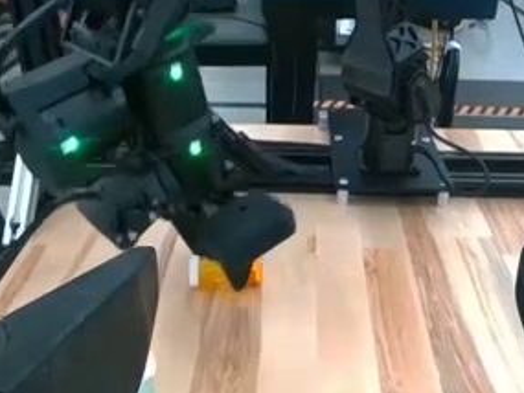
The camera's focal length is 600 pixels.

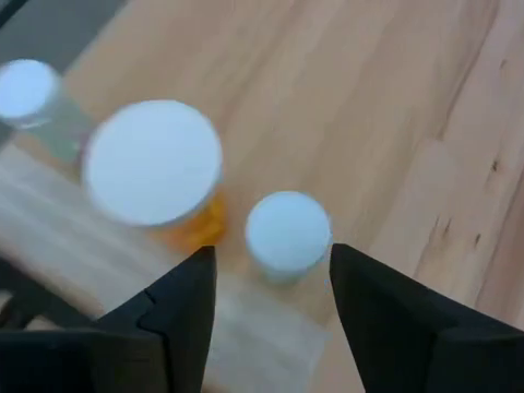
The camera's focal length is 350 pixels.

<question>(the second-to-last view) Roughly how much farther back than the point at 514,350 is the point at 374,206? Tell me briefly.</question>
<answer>The point at 374,206 is 7.3 in farther back.</answer>
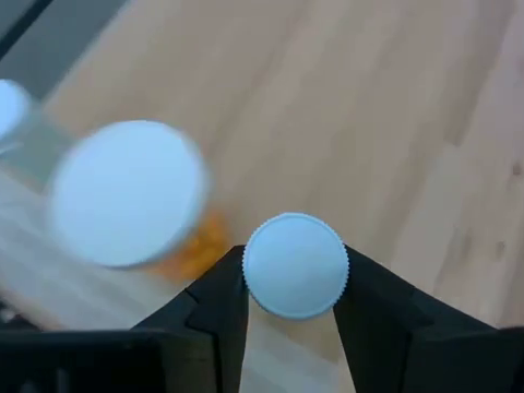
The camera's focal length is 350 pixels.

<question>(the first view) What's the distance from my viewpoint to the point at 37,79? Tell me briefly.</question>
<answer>14.1 in.</answer>
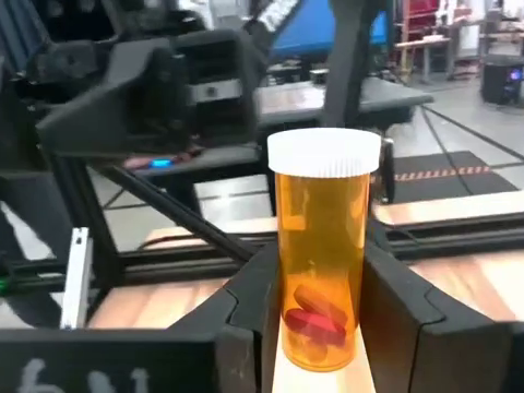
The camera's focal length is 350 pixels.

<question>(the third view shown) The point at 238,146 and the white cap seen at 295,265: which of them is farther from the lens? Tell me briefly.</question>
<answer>Looks like the point at 238,146.</answer>
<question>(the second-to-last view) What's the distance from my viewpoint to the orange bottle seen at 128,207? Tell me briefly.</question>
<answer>I'd say 3.8 in.</answer>
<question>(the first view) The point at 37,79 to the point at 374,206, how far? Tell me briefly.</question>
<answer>It comes to 15.3 in.</answer>
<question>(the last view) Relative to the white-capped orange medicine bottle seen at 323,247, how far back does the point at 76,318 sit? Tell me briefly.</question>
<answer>Roughly 15.2 in.</answer>
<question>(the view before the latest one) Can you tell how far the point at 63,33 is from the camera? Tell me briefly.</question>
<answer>I'd say 57.8 in.</answer>
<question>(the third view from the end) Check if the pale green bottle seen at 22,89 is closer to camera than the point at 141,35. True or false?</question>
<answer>True.</answer>
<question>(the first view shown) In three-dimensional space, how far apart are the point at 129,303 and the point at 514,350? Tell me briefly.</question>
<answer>Estimated: 17.1 in.</answer>
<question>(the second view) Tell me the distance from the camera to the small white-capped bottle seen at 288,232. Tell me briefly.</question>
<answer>Depth: 4.5 in.</answer>
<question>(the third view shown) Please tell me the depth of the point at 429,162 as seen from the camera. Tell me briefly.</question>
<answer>It's 12.8 in away.</answer>
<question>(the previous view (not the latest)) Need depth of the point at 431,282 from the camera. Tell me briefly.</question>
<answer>Estimated at 11.4 in.</answer>
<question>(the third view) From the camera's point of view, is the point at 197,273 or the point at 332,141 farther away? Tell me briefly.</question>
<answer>The point at 332,141 is further away.</answer>
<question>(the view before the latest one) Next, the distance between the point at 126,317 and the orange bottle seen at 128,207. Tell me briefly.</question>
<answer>I get 3.0 in.</answer>
